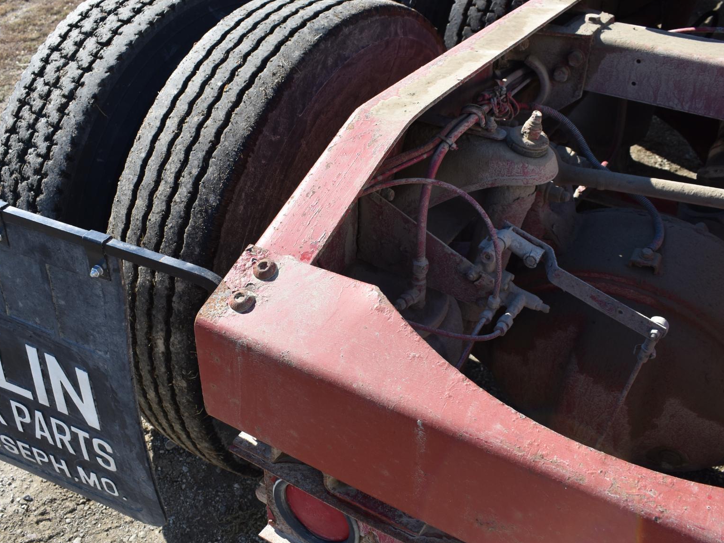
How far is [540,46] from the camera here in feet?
7.91

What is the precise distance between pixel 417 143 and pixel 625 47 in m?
0.72

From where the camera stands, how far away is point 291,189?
1.97 m

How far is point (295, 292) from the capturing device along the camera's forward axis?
1359 mm

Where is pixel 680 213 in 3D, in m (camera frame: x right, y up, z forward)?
(1.06, 0.19, 2.61)

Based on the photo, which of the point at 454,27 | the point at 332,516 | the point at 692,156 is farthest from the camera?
the point at 692,156

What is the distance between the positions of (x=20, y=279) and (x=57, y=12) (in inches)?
200

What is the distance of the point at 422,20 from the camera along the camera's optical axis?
8.06 feet

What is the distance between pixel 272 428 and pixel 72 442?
483 millimetres

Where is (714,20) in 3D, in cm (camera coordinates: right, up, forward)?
(173, 123, 382)

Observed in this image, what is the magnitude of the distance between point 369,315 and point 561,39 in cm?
145

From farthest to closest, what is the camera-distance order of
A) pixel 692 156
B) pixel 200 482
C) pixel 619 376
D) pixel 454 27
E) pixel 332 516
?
pixel 692 156 → pixel 454 27 → pixel 200 482 → pixel 619 376 → pixel 332 516

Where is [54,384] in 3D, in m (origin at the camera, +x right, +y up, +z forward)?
(-0.61, -0.22, 1.50)

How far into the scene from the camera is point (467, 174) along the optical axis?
200 cm

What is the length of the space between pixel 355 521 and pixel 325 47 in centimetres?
118

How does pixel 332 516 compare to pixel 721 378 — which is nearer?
pixel 332 516

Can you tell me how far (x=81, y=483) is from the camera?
1681mm

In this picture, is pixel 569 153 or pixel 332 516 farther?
pixel 569 153

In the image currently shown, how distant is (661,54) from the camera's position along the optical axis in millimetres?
2243

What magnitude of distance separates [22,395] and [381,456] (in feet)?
2.54

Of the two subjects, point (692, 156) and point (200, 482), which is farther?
point (692, 156)

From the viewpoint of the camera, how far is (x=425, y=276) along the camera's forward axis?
68.4 inches

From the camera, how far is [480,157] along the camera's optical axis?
78.3 inches
